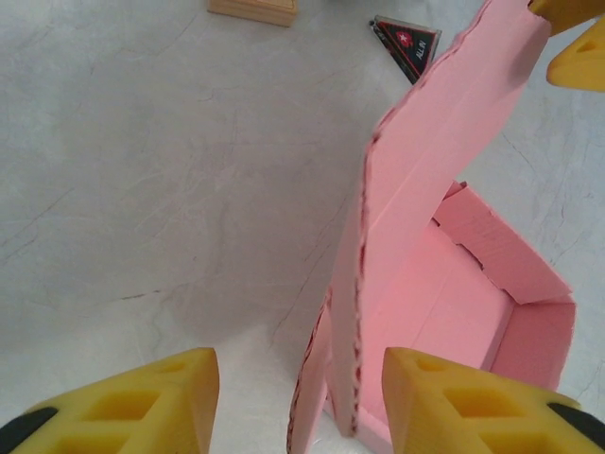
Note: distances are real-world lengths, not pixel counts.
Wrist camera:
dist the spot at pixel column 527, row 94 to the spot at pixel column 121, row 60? 0.357 m.
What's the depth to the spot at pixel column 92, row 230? 0.181 m.
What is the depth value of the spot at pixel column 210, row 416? 0.086 m.
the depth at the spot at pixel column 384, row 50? 0.297 m.
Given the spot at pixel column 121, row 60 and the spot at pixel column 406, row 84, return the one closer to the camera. The spot at pixel column 121, row 60.
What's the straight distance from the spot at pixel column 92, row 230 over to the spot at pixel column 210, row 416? 0.131 m.
